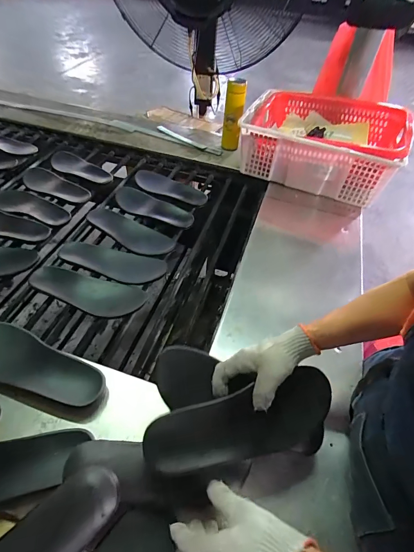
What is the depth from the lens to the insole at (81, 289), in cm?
70.2
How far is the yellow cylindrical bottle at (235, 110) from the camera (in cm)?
105.3
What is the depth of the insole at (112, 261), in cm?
76.7
